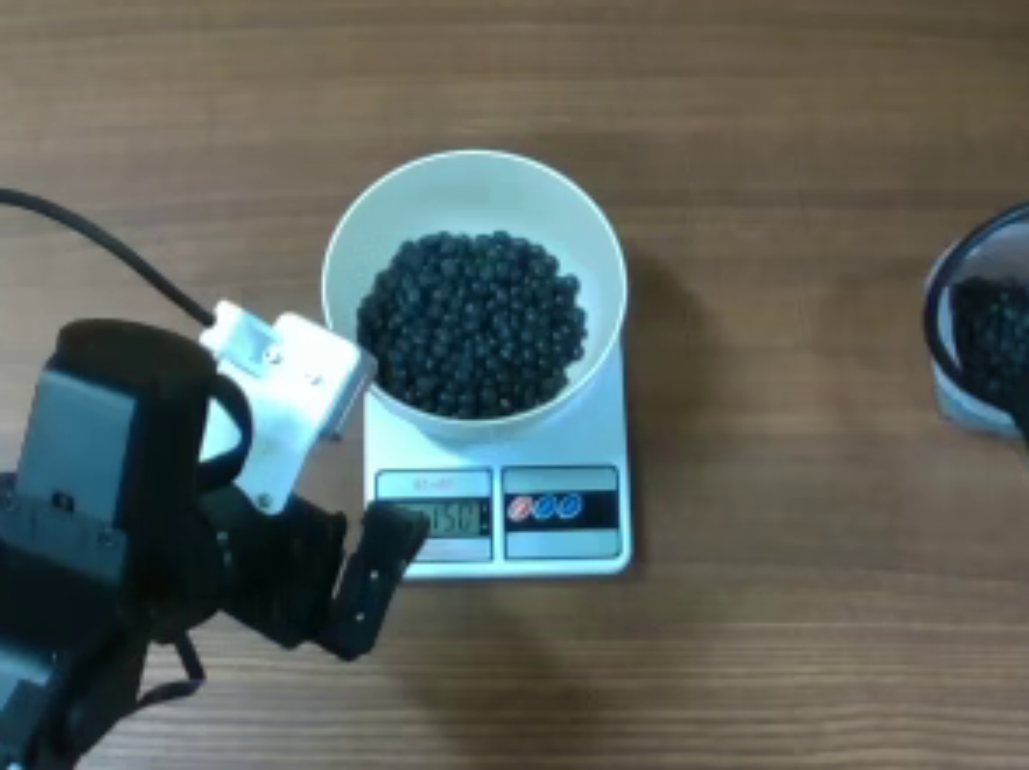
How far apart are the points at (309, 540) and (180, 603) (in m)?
0.068
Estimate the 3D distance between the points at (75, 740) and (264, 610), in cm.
16.4
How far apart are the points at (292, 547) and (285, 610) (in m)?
0.028
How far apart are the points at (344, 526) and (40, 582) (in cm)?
13.8
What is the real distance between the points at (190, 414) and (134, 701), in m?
0.103
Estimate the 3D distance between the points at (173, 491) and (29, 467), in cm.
5.2
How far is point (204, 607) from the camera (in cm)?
62.8
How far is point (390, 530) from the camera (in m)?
0.666
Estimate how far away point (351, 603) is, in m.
0.676
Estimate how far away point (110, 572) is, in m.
0.551
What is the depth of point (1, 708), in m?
0.498
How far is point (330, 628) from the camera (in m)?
0.684
